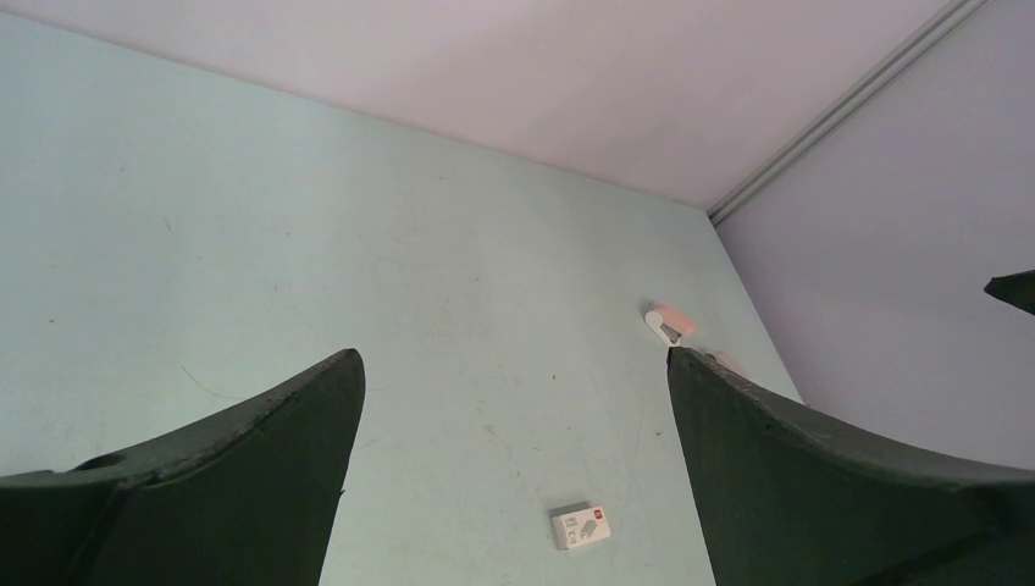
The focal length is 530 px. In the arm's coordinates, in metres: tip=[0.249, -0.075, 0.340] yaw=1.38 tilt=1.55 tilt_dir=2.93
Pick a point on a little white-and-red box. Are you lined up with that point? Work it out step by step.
Little white-and-red box: pixel (580, 528)
Where the gripper would land, going straight down: (292, 569)
Gap right in the picture ≈ 0.255 m
Gap up in the picture ≈ 0.057 m
Picture right, in the arm's axes = (cos(yaw), sin(yaw)) = (cos(1.38), sin(1.38)) = (0.190, 0.982)
Picture up, in the arm's axes = (-sin(yaw), cos(yaw)) = (-0.982, 0.190)
Move = gap right × picture right + gap up × picture up = 0.255 × (0.190, 0.982) + 0.057 × (-0.982, 0.190) = (-0.008, 0.261) m
Goal = tip + move = (0.249, -0.075) + (-0.008, 0.261) = (0.241, 0.186) m
Length of the move = √((-0.008)² + 0.261²) = 0.261 m
Lined up (within 0.02 m)? 0.261 ≥ 0.02, so no
